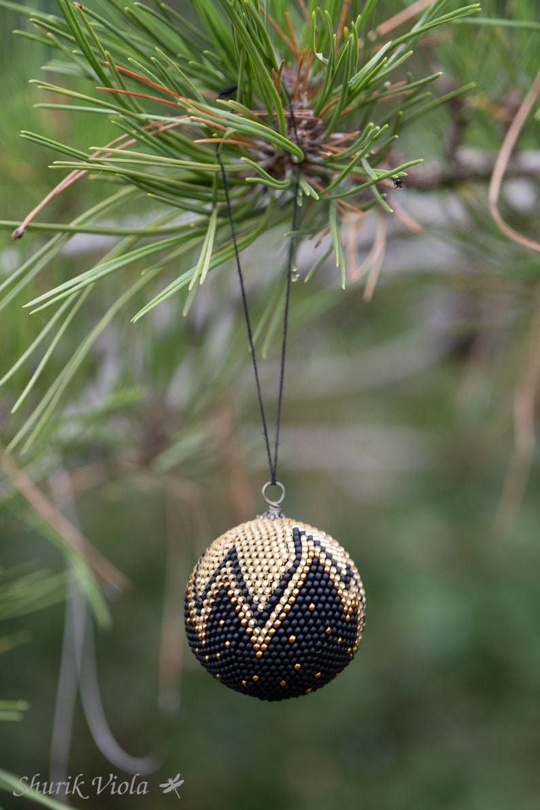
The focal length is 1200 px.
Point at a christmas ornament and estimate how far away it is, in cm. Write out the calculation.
Location: (273, 576)
Endpoints: (277, 698), (288, 94)
Apparent size = √((288 - 277)² + (698 - 94)²) = 604 px
Real size ≈ 12.7 cm
Distance = focal length × real size / apparent size = 1200 × 12.7 / 604 = 25.2 cm
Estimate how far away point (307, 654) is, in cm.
24.9
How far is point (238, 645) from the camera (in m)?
0.249
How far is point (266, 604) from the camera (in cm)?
24.9
